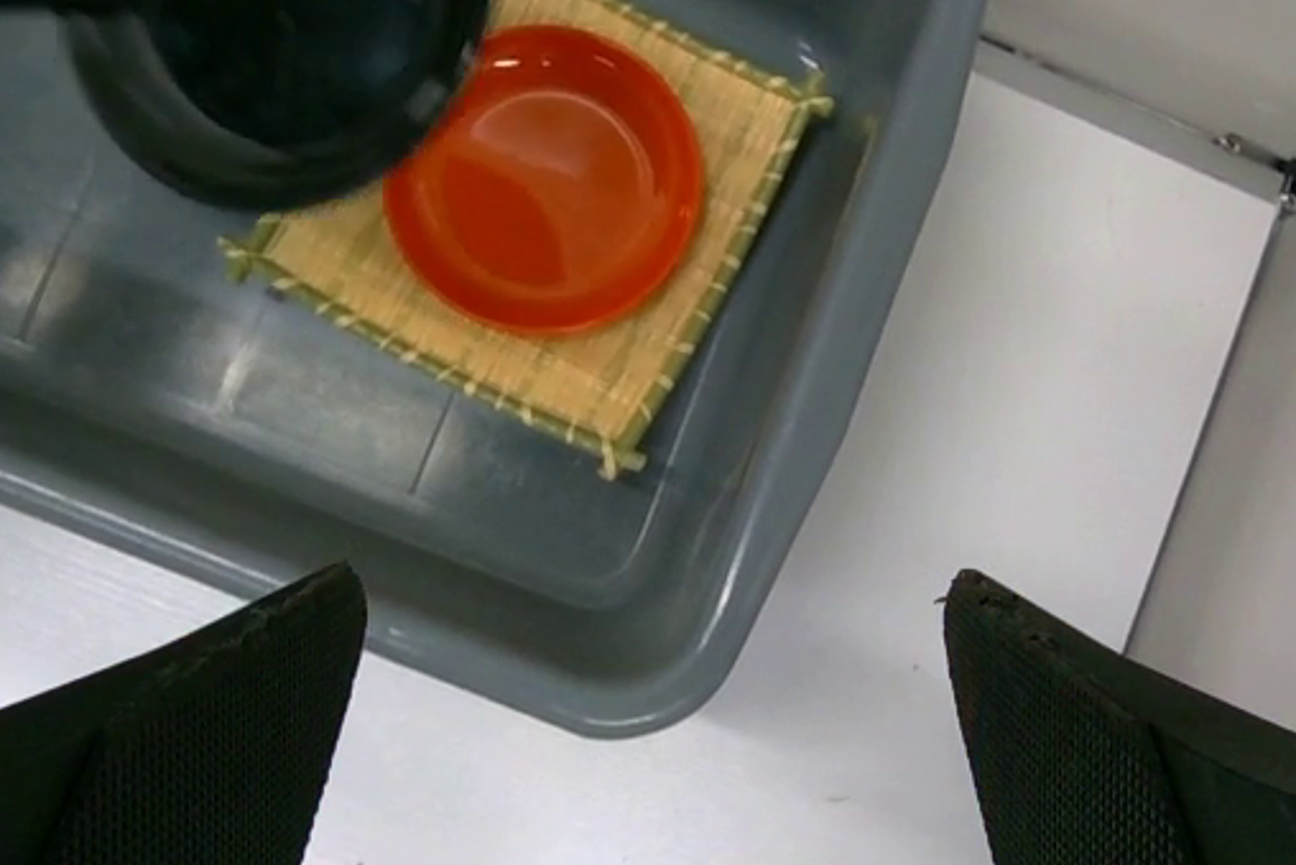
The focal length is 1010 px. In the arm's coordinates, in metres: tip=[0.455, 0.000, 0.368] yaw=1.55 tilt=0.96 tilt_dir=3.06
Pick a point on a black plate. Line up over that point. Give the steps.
Black plate: pixel (297, 42)
Where the gripper would land: (619, 556)
Gap right in the image ≈ -0.111 m
Gap up in the image ≈ 0.169 m
Image right, in the arm's axes = (cos(yaw), sin(yaw)) = (cos(1.55), sin(1.55)) = (0.021, 1.000)
Image up, in the arm's axes = (-sin(yaw), cos(yaw)) = (-1.000, 0.021)
Move = gap right · image right + gap up · image up = -0.111 · (0.021, 1.000) + 0.169 · (-1.000, 0.021) = (-0.171, -0.107) m
Target = tip + move = (0.455, 0.000) + (-0.171, -0.107) = (0.284, -0.107) m
Length of the move = √((-0.171)² + (-0.107)²) = 0.202 m
Lined up before moving (within 0.02 m)? 0.202 ≥ 0.02, so no
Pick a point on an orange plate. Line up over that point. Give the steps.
Orange plate: pixel (547, 207)
Where the gripper would land: (619, 556)
Gap right in the image ≈ -0.038 m
Gap up in the image ≈ 0.169 m
Image right, in the arm's axes = (cos(yaw), sin(yaw)) = (cos(1.55), sin(1.55)) = (0.021, 1.000)
Image up, in the arm's axes = (-sin(yaw), cos(yaw)) = (-1.000, 0.021)
Move = gap right · image right + gap up · image up = -0.038 · (0.021, 1.000) + 0.169 · (-1.000, 0.021) = (-0.170, -0.034) m
Target = tip + move = (0.455, 0.000) + (-0.170, -0.034) = (0.285, -0.034) m
Length of the move = √((-0.170)² + (-0.034)²) = 0.173 m
Lined up before moving (within 0.02 m)? 0.173 ≥ 0.02, so no
